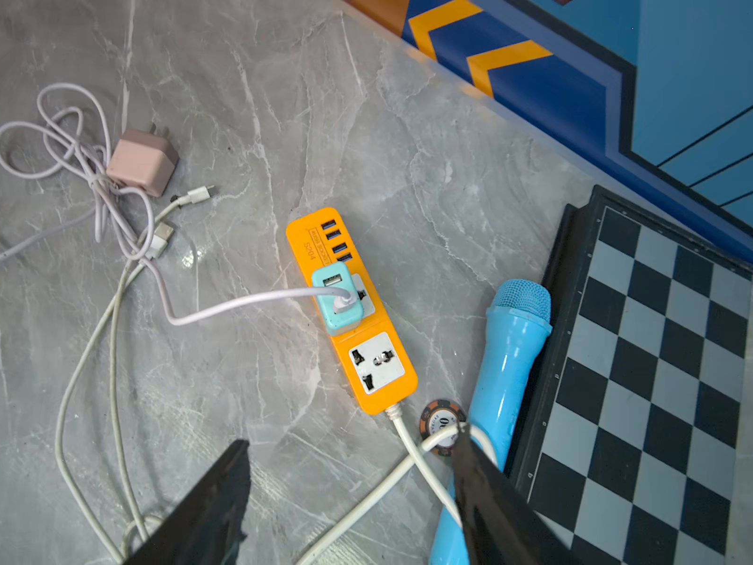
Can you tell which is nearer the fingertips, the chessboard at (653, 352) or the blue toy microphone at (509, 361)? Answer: the blue toy microphone
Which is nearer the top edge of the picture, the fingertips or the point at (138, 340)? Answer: the point at (138, 340)
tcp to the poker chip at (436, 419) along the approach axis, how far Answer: 12.4cm
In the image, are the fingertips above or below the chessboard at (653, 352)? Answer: below
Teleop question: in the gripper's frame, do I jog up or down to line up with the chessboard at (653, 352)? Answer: down
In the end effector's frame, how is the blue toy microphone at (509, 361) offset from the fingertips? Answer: right by 12.1cm, down by 7.9cm, forward by 13.2cm
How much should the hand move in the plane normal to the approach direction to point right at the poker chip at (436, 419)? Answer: right by 6.8cm, down by 13.0cm
